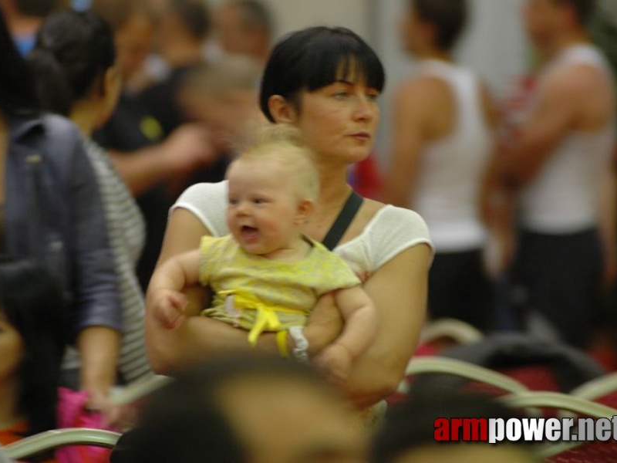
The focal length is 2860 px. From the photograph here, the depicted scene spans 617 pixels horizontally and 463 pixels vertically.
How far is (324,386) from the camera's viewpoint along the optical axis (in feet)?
11.1

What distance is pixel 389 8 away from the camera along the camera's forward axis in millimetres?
17236

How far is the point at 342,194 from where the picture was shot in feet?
19.4

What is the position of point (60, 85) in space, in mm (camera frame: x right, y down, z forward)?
(-692, -408, 7975)

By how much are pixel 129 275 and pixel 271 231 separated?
2355 millimetres

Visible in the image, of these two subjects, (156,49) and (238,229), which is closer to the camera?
(238,229)

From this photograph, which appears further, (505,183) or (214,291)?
(505,183)

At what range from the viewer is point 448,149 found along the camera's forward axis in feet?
36.9

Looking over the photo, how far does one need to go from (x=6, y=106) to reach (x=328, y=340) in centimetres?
214

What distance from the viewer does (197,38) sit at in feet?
45.9

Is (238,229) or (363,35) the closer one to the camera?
(238,229)

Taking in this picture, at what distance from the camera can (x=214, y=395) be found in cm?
318

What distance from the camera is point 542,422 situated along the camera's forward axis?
4.86m

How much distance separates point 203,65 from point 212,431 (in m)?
8.70

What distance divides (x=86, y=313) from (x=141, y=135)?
3431 millimetres

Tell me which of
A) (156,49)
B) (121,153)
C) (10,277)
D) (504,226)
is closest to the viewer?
(10,277)

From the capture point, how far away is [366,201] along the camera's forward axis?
6000 millimetres

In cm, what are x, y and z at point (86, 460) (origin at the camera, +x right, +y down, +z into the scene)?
(-47, 49, 607)

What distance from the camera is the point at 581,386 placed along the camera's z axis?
315 inches

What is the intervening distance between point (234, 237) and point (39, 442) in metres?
0.71

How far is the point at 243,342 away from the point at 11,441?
1.22 m

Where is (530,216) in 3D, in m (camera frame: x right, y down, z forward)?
(0.91, -0.06, 11.71)

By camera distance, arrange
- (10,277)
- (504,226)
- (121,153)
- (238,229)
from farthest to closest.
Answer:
(504,226), (121,153), (10,277), (238,229)
